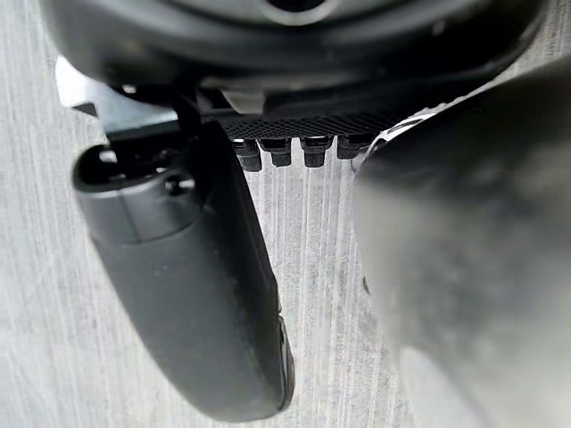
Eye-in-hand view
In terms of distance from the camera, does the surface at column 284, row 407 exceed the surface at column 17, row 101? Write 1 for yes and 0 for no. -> 0
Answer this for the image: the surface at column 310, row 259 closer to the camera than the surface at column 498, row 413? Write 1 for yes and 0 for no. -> 0
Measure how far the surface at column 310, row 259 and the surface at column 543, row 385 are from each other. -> 0.621 metres.
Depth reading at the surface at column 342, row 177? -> 0.662 metres.
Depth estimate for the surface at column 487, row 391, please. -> 0.113 metres.
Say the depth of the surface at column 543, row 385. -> 0.100 metres.
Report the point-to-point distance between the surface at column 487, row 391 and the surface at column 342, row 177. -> 0.576 metres.
